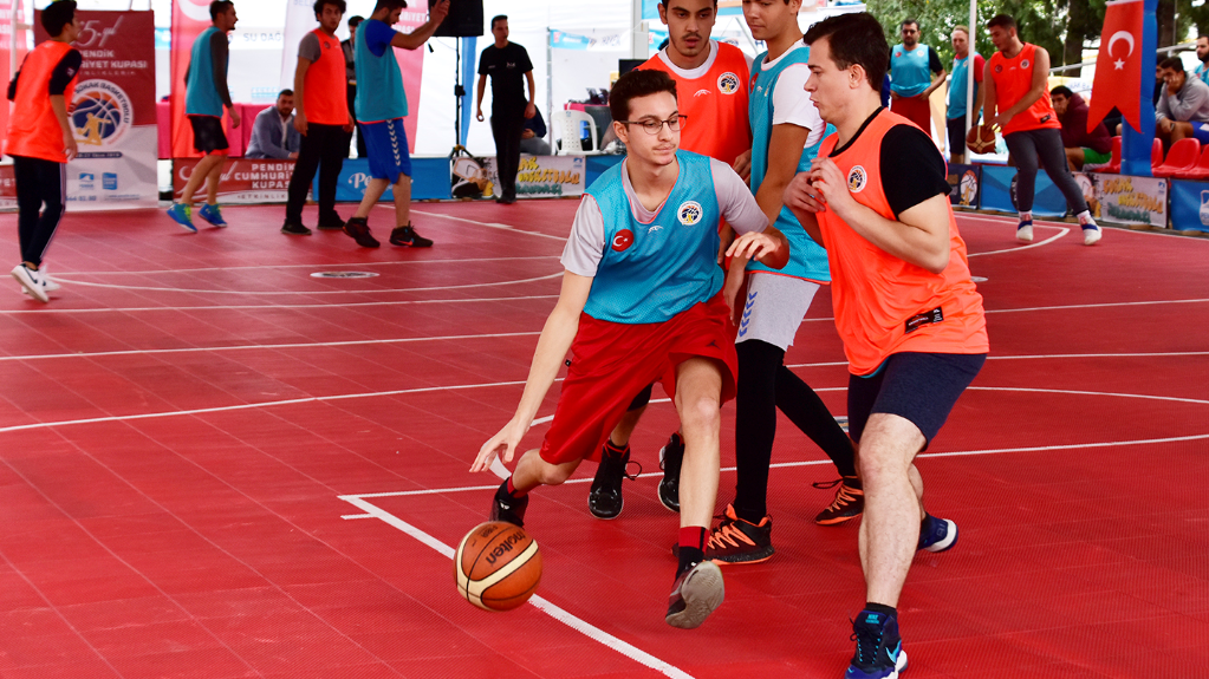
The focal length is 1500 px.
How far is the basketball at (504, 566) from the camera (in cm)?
416.8
